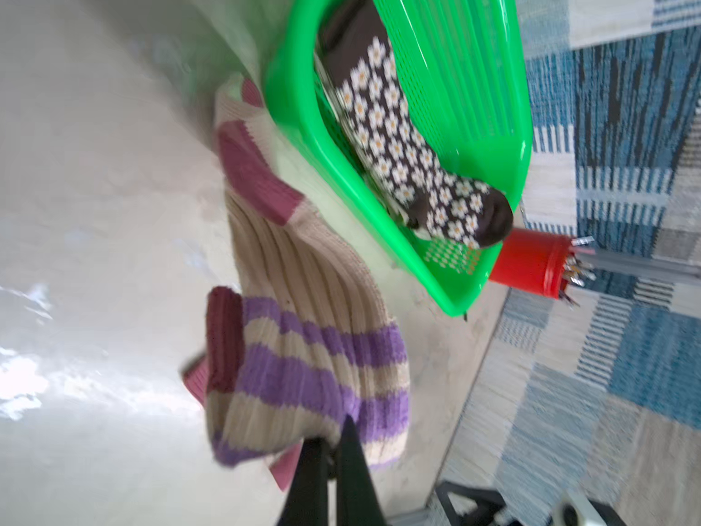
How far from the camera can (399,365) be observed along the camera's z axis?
0.11 metres

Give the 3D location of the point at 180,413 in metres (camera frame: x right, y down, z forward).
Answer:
(-0.139, 0.115, 0.249)

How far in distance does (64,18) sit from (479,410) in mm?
971

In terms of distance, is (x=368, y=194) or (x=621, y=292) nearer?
(x=368, y=194)

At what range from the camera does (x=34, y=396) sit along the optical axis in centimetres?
18.3

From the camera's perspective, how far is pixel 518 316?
2.863ft

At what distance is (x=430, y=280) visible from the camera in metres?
0.31

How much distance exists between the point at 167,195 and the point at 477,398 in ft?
2.74

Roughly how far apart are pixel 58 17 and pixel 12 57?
3.1 centimetres

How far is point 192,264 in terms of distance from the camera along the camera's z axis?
23.0cm

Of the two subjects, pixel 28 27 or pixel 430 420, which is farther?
pixel 430 420

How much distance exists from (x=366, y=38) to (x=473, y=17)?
0.450 feet

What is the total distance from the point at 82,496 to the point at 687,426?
37.89 inches

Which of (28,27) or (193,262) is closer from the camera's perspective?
(28,27)

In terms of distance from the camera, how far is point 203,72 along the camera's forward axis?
20.8 cm

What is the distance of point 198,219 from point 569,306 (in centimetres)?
91.6

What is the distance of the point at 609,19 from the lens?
0.40 m

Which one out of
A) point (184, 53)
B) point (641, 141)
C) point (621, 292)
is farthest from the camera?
point (621, 292)

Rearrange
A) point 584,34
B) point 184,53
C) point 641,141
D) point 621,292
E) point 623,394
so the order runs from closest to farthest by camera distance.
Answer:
point 184,53
point 584,34
point 641,141
point 623,394
point 621,292

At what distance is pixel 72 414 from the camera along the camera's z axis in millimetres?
198

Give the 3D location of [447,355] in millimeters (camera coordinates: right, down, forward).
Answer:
(184, 165, 597)

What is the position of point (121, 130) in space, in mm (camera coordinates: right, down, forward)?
(-141, -76, 184)

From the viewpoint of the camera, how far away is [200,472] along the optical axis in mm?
274
